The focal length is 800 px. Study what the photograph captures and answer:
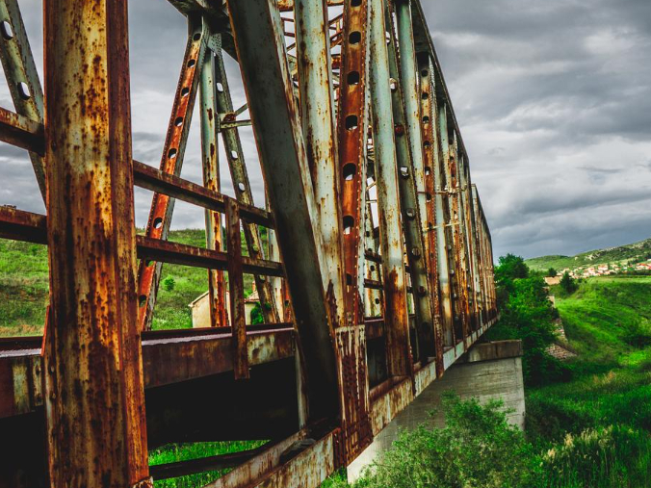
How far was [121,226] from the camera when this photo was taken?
2.19 m

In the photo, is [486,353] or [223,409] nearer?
[223,409]

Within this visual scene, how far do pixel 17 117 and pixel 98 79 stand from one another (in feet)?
0.83

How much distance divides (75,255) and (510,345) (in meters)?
23.7

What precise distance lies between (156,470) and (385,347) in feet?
10.7

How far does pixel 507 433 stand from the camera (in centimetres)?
2027

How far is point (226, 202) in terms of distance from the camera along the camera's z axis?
3.53 m

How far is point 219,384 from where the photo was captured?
15.6 feet

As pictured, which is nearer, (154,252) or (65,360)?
(65,360)

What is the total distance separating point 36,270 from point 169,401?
57960 mm

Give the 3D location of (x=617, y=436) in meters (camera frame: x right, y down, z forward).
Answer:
(9.81, 6.41, 27.49)

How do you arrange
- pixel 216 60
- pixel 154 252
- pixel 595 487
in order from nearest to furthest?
pixel 154 252, pixel 216 60, pixel 595 487

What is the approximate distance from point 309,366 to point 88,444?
7.18ft

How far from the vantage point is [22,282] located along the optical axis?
50770mm

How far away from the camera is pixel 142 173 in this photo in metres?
2.67

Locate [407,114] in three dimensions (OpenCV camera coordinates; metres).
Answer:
(0.91, -1.45, 8.79)

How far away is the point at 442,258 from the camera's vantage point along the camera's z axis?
9865mm

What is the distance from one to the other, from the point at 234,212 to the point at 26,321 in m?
46.1

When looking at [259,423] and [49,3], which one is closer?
[49,3]

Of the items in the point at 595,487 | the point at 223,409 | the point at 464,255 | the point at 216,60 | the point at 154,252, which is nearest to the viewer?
the point at 154,252

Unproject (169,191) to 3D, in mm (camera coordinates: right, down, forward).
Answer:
(-571, -198, 2949)

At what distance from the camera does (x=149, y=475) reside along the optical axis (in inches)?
95.0

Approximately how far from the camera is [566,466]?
82.3 feet
